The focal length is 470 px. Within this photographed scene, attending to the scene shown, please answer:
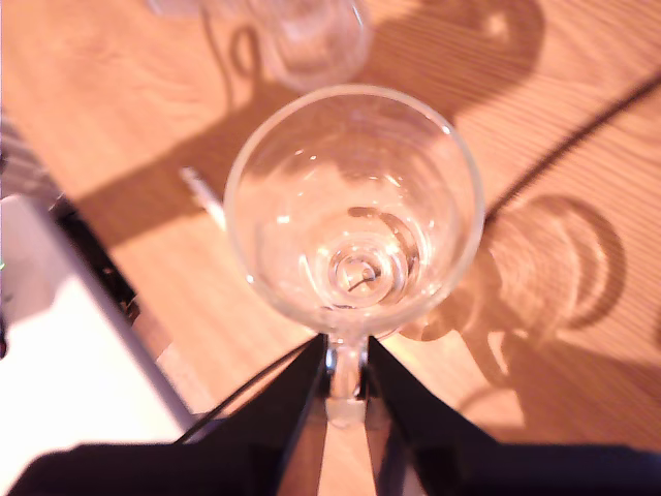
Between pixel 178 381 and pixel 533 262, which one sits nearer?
pixel 533 262

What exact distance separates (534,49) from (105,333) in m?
0.333

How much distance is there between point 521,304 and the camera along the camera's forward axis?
0.243 m

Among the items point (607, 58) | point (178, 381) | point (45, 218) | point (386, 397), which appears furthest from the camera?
point (45, 218)

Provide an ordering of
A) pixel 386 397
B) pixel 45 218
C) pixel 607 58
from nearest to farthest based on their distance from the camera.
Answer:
pixel 386 397, pixel 607 58, pixel 45 218

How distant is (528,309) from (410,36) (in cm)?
17.6

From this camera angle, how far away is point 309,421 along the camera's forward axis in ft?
0.310

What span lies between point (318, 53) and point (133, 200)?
6.70 inches

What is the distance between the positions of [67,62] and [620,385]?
458mm

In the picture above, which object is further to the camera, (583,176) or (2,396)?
(2,396)

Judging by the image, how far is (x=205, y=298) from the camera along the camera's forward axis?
0.311 meters

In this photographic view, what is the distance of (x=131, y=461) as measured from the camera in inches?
2.17

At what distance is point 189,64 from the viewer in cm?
34.9

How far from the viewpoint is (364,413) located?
0.114 m

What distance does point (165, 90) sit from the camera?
35.4 cm

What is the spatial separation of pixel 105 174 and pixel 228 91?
0.385ft

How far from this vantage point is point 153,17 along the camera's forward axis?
0.371m

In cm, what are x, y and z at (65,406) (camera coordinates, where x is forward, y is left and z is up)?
(33.7, 19.3, -11.3)

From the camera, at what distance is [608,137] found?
24.1cm

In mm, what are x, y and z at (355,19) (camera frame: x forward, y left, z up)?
(305, -12, 148)

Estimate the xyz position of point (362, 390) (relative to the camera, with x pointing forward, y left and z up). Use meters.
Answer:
(0.115, -0.006, -0.035)

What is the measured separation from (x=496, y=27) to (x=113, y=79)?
28.9 centimetres

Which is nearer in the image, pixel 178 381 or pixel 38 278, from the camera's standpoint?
pixel 178 381
